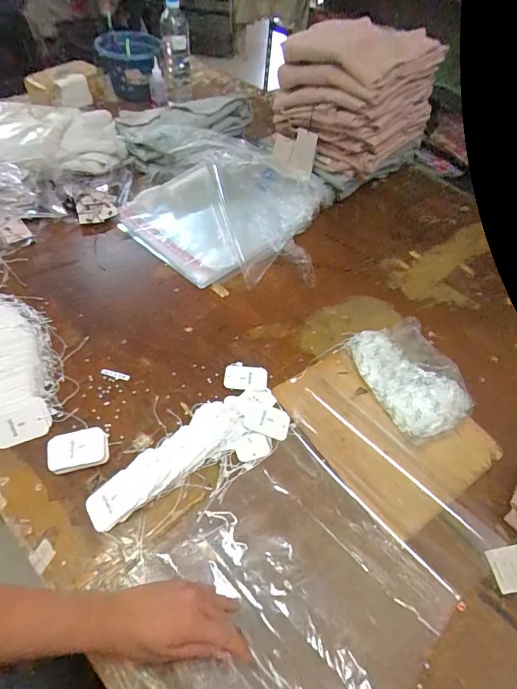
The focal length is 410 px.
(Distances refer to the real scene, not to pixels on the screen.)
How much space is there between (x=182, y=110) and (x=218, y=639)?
1.07 meters

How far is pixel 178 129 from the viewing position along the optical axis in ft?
2.93

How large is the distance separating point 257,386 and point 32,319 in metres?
0.41

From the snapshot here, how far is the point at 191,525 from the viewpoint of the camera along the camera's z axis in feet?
1.78

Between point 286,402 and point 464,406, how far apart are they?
27.4 cm

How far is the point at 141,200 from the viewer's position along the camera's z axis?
3.088 ft

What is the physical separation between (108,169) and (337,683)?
101.9cm

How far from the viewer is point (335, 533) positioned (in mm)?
547

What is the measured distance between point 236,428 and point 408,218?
66.7cm

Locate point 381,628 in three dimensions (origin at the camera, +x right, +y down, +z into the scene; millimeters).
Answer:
(143, 329, 481)

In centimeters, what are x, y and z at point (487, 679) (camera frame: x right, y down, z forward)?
(25.6, 37.4, 46.3)

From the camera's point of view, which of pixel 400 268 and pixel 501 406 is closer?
pixel 501 406

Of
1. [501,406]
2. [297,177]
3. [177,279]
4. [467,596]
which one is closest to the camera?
[467,596]

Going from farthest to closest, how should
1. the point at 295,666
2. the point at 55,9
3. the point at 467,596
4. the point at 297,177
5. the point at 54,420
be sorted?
1. the point at 55,9
2. the point at 297,177
3. the point at 54,420
4. the point at 467,596
5. the point at 295,666

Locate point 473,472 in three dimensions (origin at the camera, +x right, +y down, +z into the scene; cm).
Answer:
(31.6, 18.7, 60.9)

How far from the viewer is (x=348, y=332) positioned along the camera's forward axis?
0.76 m

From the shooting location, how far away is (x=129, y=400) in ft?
2.13

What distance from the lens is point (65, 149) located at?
0.93 meters

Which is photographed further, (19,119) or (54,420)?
(19,119)

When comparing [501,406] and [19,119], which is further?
[19,119]

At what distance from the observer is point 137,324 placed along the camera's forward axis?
2.477ft

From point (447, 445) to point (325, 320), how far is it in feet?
0.97

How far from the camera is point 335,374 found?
690 millimetres
